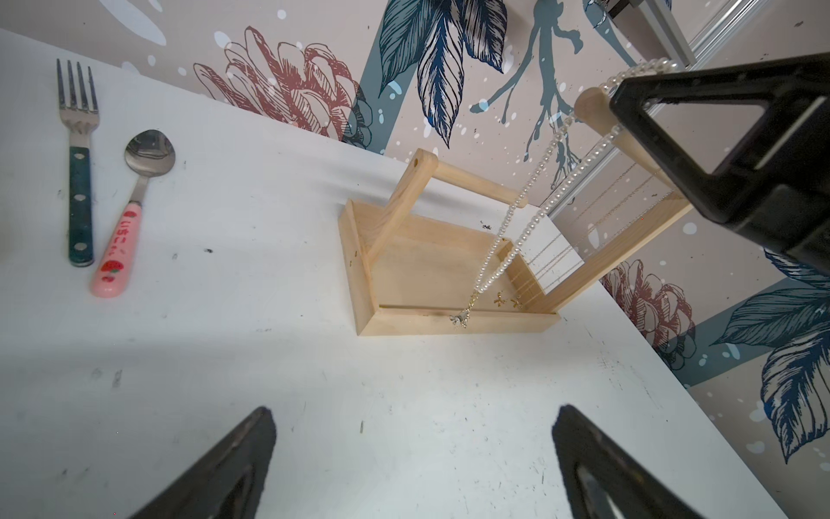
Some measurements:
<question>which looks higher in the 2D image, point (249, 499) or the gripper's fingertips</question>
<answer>The gripper's fingertips</answer>
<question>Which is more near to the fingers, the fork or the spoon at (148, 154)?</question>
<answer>The spoon</answer>
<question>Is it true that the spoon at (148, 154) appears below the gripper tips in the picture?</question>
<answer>No</answer>
